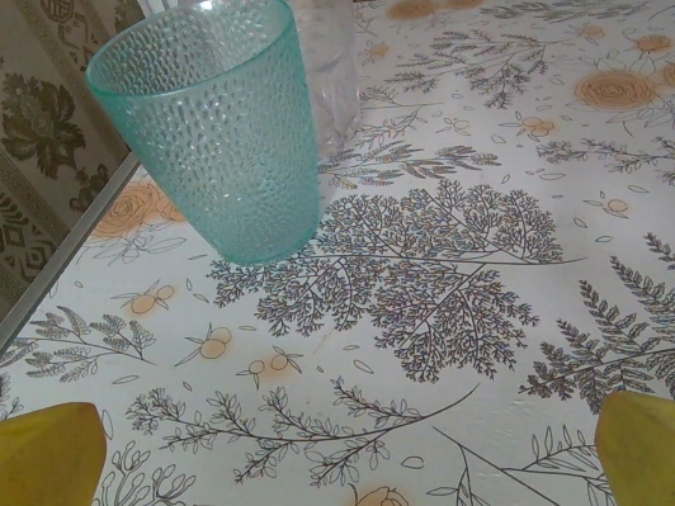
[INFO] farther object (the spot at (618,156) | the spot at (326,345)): the spot at (618,156)
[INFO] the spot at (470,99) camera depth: 28.8cm
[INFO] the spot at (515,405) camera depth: 16.5cm
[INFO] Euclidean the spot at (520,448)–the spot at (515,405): 1.4cm
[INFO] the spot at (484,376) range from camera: 17.4cm
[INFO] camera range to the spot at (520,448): 15.6cm
